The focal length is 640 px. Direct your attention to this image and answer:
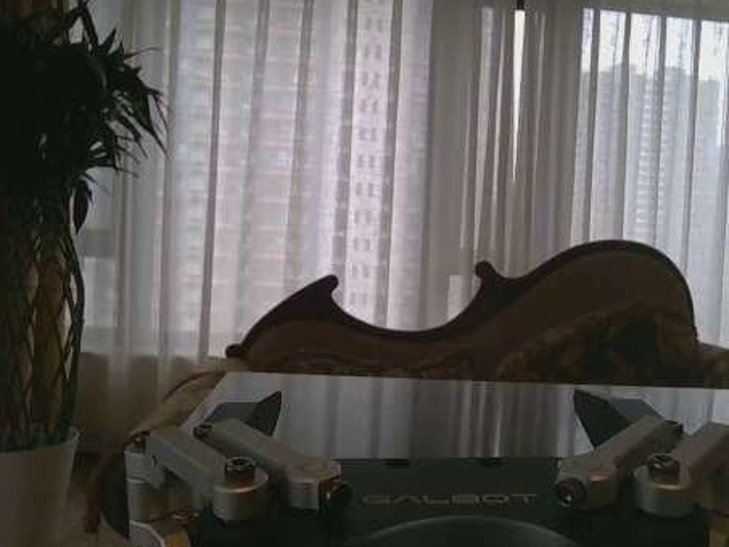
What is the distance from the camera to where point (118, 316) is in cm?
275.9

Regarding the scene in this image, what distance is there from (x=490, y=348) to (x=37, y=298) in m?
1.494

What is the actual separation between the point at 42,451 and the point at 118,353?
2.758 ft

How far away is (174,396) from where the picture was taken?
1.663 metres

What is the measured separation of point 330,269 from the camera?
2771 millimetres

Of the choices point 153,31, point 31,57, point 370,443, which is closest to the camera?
point 370,443

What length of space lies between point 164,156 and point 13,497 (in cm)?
140.3

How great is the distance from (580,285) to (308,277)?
3.745 feet

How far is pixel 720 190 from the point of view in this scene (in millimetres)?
2876

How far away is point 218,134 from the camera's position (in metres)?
2.730

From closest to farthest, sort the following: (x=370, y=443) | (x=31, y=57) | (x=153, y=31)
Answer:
1. (x=370, y=443)
2. (x=31, y=57)
3. (x=153, y=31)

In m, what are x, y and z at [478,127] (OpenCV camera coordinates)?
(0.510, -0.651, 2.802)

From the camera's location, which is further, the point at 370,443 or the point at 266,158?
the point at 266,158

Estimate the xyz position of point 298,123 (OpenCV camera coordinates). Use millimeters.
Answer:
(-285, -651, 2747)

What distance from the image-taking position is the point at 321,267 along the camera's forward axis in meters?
2.763

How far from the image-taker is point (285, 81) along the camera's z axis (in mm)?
2736

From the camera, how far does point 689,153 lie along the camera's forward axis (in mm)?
2872

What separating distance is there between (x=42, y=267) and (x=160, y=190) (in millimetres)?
785

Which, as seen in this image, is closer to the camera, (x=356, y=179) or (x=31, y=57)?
(x=31, y=57)

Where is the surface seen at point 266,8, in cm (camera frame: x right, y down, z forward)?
(-42.1, -113.7, 271.1)

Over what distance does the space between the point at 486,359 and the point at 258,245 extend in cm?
117.3

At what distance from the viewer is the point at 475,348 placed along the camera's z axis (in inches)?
83.47

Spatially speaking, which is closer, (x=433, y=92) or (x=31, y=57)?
(x=31, y=57)
